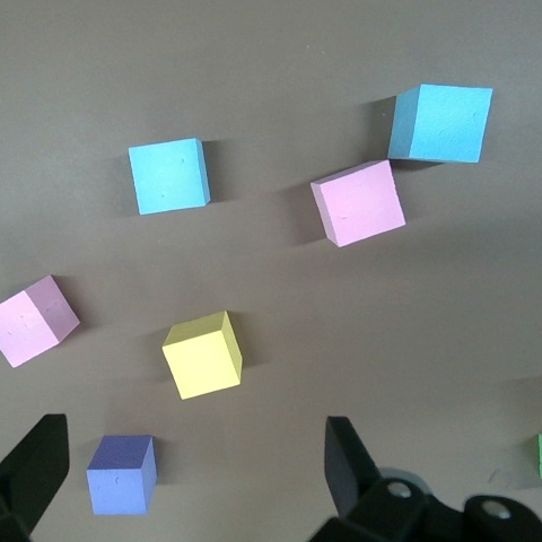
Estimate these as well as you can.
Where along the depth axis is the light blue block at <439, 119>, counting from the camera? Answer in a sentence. The light blue block at <439, 119> is at a depth of 36.4 centimetres.
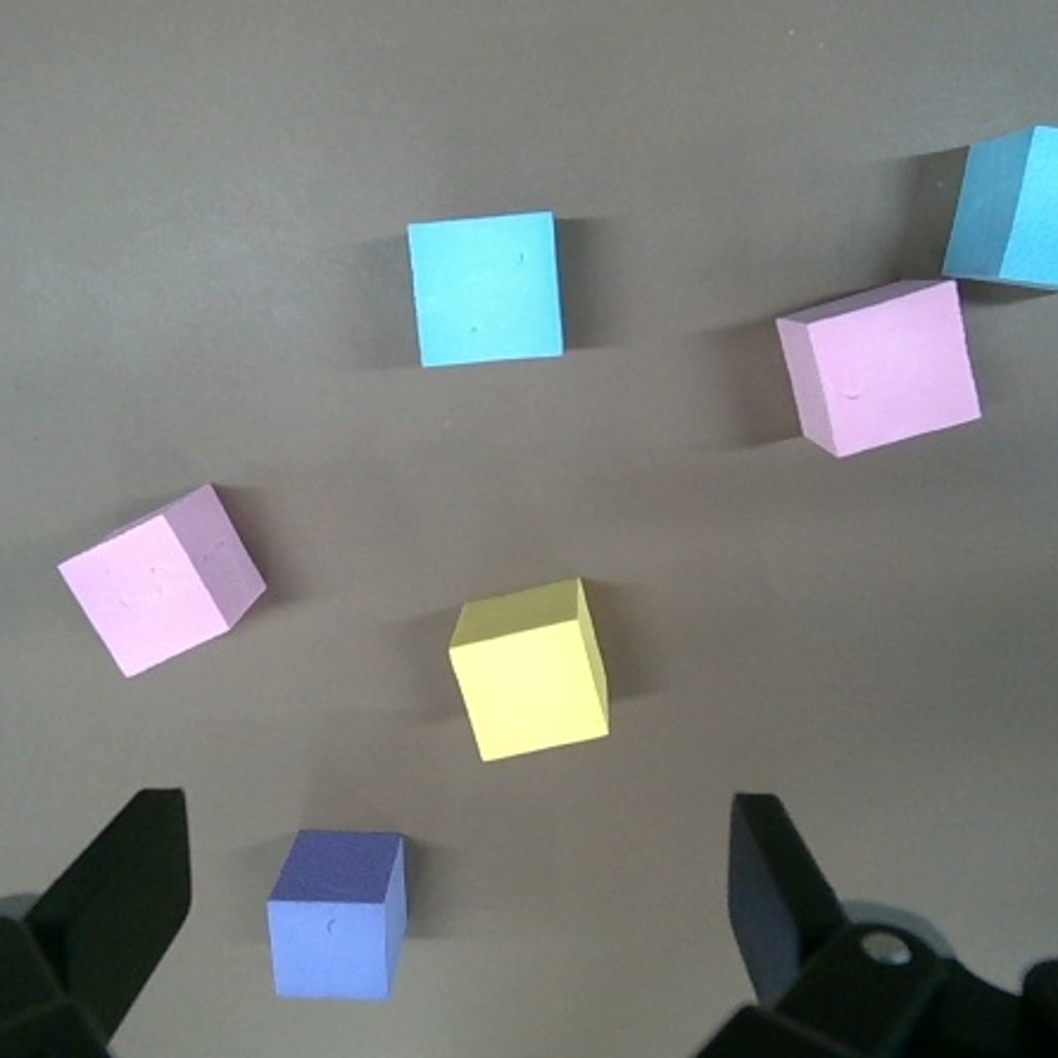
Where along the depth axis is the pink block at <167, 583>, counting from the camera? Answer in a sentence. The pink block at <167, 583> is at a depth of 42.8 centimetres.
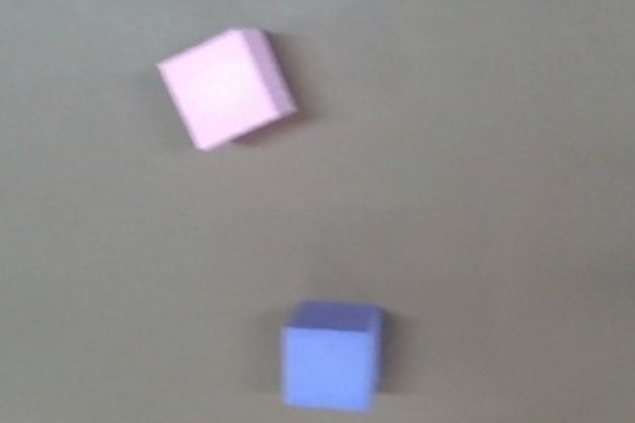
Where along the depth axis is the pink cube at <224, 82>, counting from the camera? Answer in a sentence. The pink cube at <224, 82> is at a depth of 56.8 centimetres.
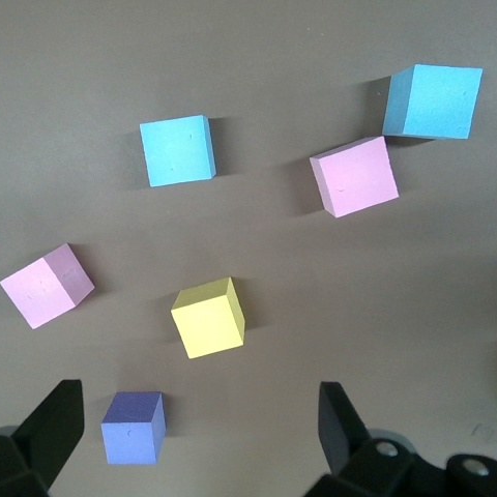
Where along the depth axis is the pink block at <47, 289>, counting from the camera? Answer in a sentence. The pink block at <47, 289> is at a depth of 42.6 centimetres.
